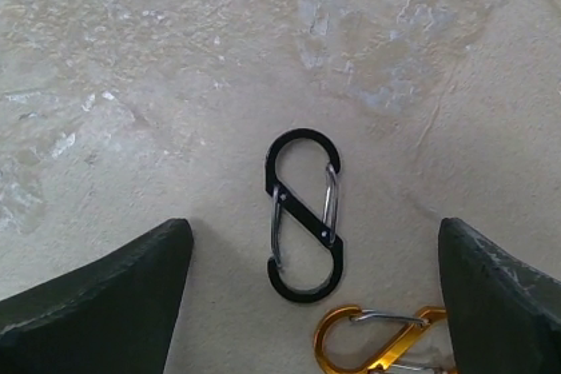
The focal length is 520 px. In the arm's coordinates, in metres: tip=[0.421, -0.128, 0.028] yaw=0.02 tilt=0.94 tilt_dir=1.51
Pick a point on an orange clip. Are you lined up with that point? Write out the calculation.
Orange clip: at (381, 345)
Spot straight below the gripper: (311, 229)
Offset right in the picture ≈ 0.022 m
Offset up in the picture ≈ -0.035 m
Picture right, in the arm's axes = (cos(yaw), sin(yaw)) = (cos(0.02), sin(0.02)) = (1.000, 0.020)
Picture up, in the arm's axes = (-sin(yaw), cos(yaw)) = (-0.020, 1.000)
Move = offset right × picture right + offset up × picture up = 0.022 × (1.000, 0.020) + (-0.035) × (-0.020, 1.000) = (0.023, -0.035) m
Target = tip + move = (0.421, -0.128) + (0.023, -0.035) = (0.444, -0.163) m
Length of the move = √(0.023² + (-0.035)²) = 0.042 m
Lined up (within 0.02 m)? 0.042 ≥ 0.02, so no
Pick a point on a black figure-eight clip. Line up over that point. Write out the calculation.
Black figure-eight clip: at (303, 215)
Spot straight below the gripper: (311, 229)
Offset right in the picture ≈ -0.002 m
Offset up in the picture ≈ 0.004 m
Picture right, in the arm's axes = (cos(yaw), sin(yaw)) = (cos(0.02), sin(0.02)) = (1.000, 0.020)
Picture up, in the arm's axes = (-sin(yaw), cos(yaw)) = (-0.020, 1.000)
Move = offset right × picture right + offset up × picture up = -0.002 × (1.000, 0.020) + 0.004 × (-0.020, 1.000) = (-0.002, 0.004) m
Target = tip + move = (0.421, -0.128) + (-0.002, 0.004) = (0.419, -0.124) m
Length of the move = √((-0.002)² + 0.004²) = 0.004 m
Lined up before moving (within 0.02 m)? 0.004 < 0.02, so yes
